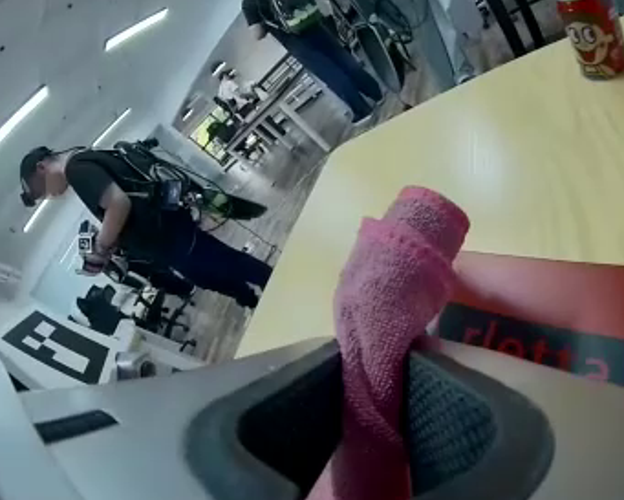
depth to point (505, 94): 9 inches
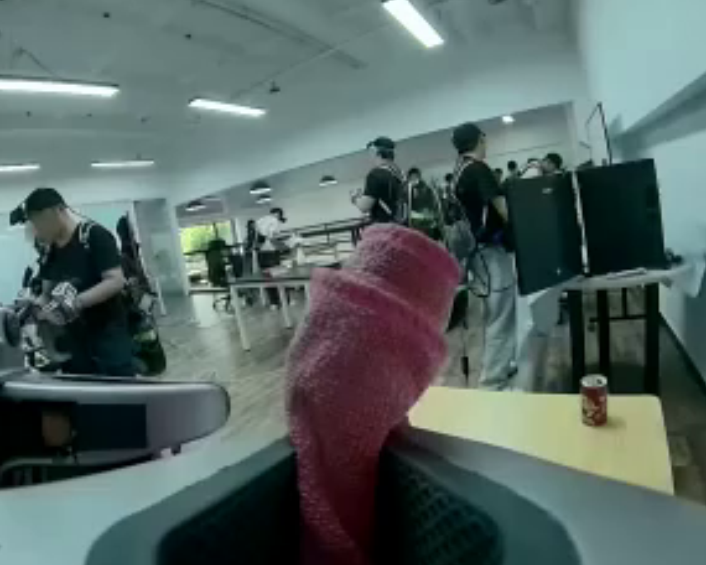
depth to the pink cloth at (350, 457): 4 inches
